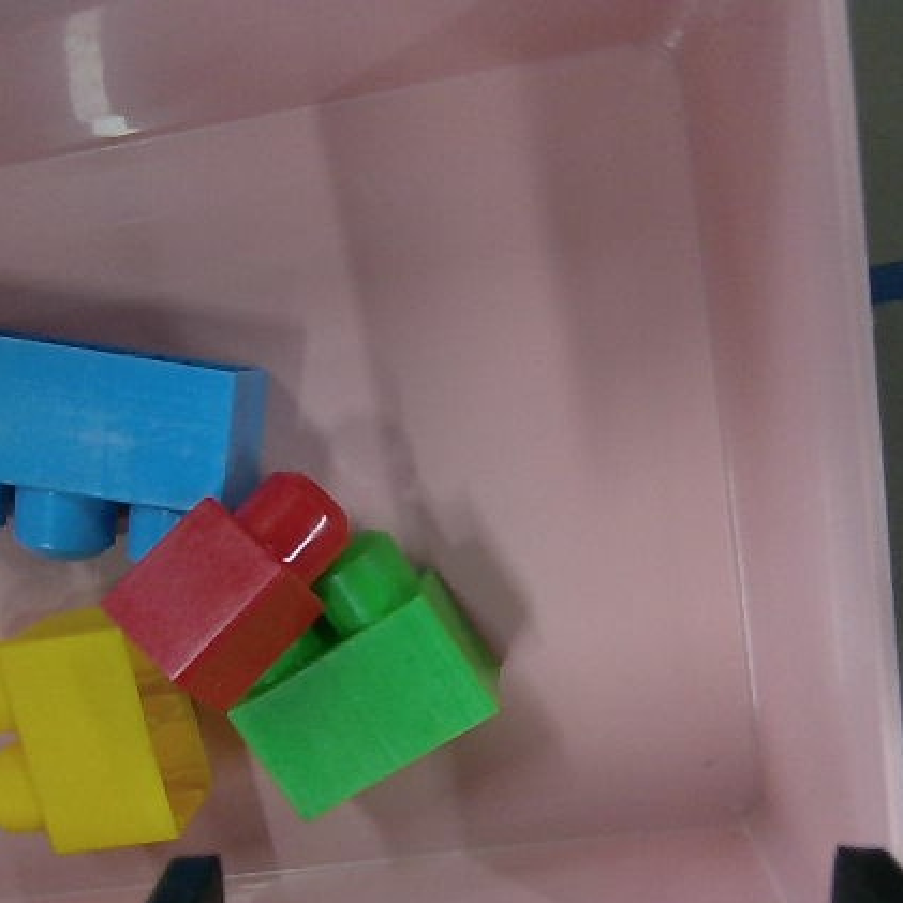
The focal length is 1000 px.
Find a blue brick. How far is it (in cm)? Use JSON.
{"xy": [80, 430], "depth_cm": 25.5}
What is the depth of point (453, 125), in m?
0.27
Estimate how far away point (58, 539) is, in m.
0.27
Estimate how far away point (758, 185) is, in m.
0.21
